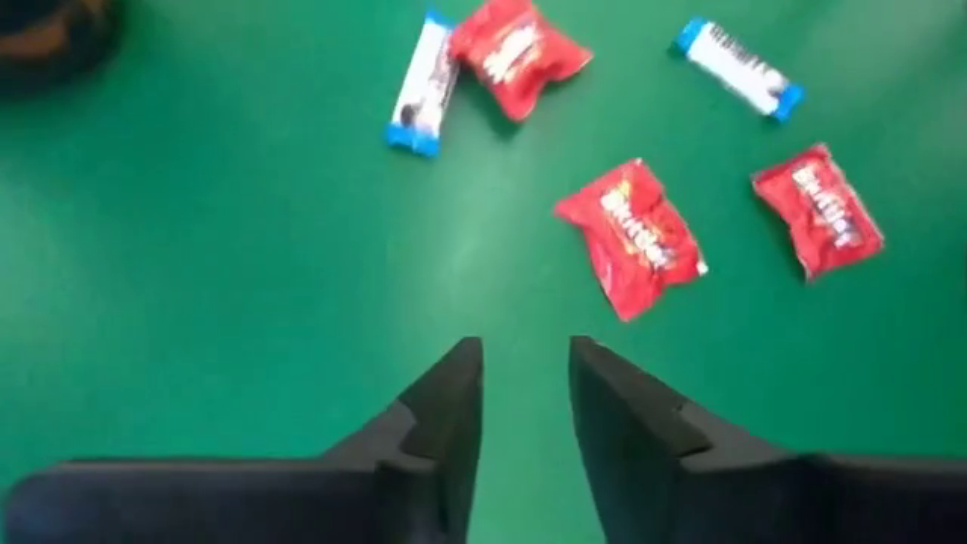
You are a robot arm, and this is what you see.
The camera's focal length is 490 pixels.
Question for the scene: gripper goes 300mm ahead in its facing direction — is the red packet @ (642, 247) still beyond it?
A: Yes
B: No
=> B
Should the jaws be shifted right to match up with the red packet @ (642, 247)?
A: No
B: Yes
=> B
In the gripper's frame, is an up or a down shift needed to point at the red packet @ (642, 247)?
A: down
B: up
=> A
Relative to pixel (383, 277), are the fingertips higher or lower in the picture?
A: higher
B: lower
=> B
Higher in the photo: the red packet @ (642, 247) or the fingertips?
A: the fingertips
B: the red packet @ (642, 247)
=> B
